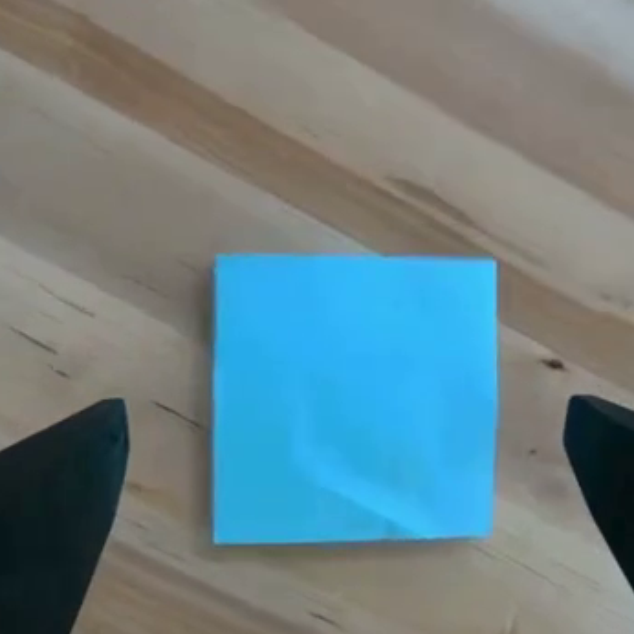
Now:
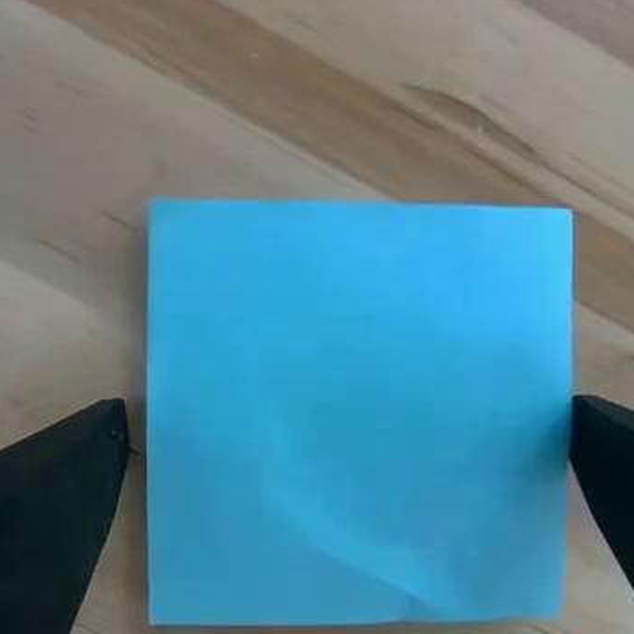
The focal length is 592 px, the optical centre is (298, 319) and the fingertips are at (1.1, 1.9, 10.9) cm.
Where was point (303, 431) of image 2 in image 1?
[319, 411]
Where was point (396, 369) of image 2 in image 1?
[381, 369]
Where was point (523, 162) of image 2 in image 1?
[464, 227]
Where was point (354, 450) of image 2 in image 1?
[354, 424]
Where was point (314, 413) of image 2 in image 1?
[328, 399]
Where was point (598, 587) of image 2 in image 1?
[510, 513]
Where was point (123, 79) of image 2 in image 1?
[192, 170]
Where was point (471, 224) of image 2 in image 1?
[429, 271]
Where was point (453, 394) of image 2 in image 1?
[418, 386]
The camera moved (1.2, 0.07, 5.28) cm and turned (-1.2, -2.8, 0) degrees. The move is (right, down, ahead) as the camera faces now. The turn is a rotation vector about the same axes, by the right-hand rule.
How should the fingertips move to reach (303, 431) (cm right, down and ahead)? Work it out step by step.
Same point in image 1: (319, 411)
Lens distortion: small
Without the rotation = (319, 411) rotated by (1.2, 2.8, 0) degrees = (348, 399)
Shift in x = 348 - 303 = 45 px
Pixels from centre = 348 - 298 = 50 px
Depth = (focal length × move right - pixels from centre × move ahead) / shift = (592 × 1.2 - 50 × 5.28) / 45 = (710.4 - 264) / 45 = 446.4 / 45 = 9.9 cm
Right of the camera = (x - centre x) × depth / focal length = (303 - 298) × 9.9 / 592 = 0.1 cm
Down from the camera = (y - centre y) × depth / focal length = (431 - 319) × 9.9 / 592 = 1.9 cm
Offset = (right, down, depth) - fingertips = (0.1, 1.9, 9.9) - (1.1, 1.9, 10.9) = (-1.0, 0.0, -1.0) cm
Is that point where the fingertips would close? yes
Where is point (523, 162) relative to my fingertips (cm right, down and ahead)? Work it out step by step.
Same point in image 1: (464, 227)
Lens distortion: small
Without the rotation = (464, 227) rotated by (1.2, 2.8, 0) degrees = (496, 213)
Shift in y = 213 - 162 = 51 px
Pixels from centre = 213 - 319 = -106 px
Depth = (focal length × move down - pixels from centre × move ahead) / shift = (592 × 0.07 - (-106) × 5.28) / 51 = (41.44 - (-559.68)) / 51 = 601.12 / 51 = 11.8 cm
Right of the camera = (x - centre x) × depth / focal length = (523 - 298) × 11.8 / 592 = 4.5 cm
Down from the camera = (y - centre y) × depth / focal length = (162 - 319) × 11.8 / 592 = -3.1 cm
Offset = (right, down, depth) - fingertips = (4.5, -3.1, 11.8) - (1.1, 1.9, 10.9) = (3.4, -5.0, 0.9) cm
Is that point where the fingertips would close? no
